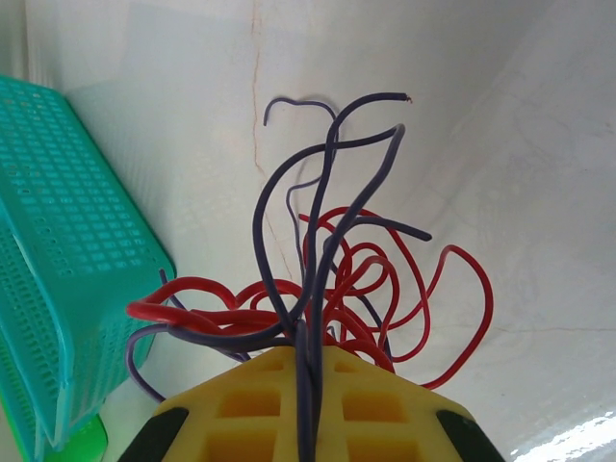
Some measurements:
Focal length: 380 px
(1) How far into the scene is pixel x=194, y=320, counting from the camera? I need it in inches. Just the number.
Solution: 3.6
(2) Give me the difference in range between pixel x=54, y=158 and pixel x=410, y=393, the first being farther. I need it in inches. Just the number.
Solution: 10.5
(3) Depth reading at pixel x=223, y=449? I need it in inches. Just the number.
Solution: 2.4
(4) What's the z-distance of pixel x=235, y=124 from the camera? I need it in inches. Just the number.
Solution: 9.4
